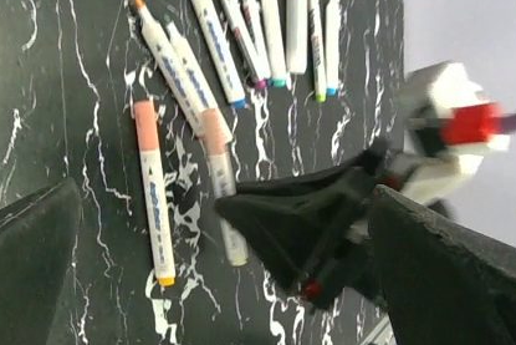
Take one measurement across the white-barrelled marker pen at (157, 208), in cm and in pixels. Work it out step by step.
Physical size ≈ 12.2 cm
Opposite edges: (143, 101), (167, 285)
Apparent size = √((167 - 143)² + (285 - 101)²) = 186 px
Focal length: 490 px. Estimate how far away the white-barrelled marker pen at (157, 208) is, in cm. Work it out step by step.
Distance from the camera = focal length × physical size / apparent size = 490 × 12.2 / 186 = 32.1 cm
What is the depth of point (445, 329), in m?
0.095
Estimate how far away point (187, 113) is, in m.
0.339
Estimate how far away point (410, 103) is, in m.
0.223
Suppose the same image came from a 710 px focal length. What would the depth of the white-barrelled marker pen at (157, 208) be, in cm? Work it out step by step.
Distance from the camera = focal length × physical size / apparent size = 710 × 12.2 / 186 = 46.6 cm
